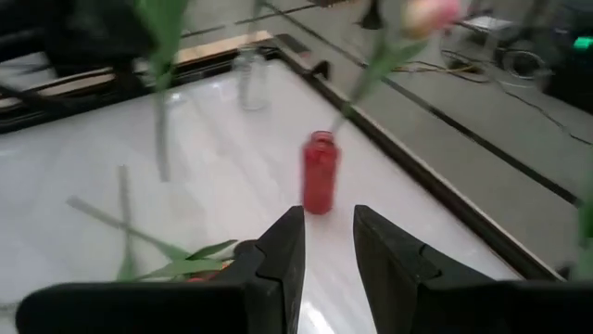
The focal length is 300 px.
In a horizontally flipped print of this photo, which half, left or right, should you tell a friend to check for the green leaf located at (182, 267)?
Right.
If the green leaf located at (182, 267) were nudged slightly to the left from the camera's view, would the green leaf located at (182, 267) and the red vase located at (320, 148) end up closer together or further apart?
Further apart.
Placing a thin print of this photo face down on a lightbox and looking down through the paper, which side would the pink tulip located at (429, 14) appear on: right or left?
Left.
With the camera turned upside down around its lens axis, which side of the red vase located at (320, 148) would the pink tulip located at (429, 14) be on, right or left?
Left.
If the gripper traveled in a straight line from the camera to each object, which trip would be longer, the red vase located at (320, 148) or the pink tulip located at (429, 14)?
The red vase.
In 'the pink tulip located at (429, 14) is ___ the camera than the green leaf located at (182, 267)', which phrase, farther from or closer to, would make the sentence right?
Closer to.
